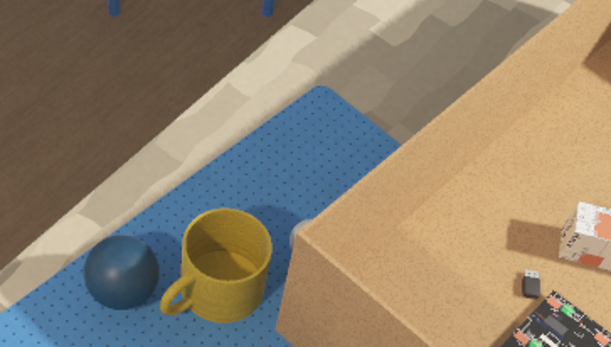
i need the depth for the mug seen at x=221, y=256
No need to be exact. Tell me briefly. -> Its depth is about 1.01 metres.
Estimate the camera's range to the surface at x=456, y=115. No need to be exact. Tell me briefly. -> 0.97 metres, roughly.
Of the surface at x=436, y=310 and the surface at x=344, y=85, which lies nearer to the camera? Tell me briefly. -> It looks like the surface at x=436, y=310 is nearer.
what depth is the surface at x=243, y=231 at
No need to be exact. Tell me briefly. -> The camera is 0.98 metres from the surface at x=243, y=231.
